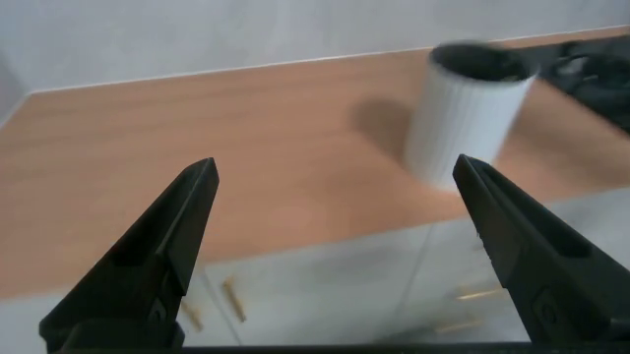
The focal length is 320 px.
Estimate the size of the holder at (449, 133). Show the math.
Actual size: about 22.9 cm
Edges: (426, 180), (492, 47)
Apparent size = sqrt((492 - 426)^2 + (180 - 47)^2) = 148 px
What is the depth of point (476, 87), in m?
0.40
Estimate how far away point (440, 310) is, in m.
0.99
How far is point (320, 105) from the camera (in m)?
0.74
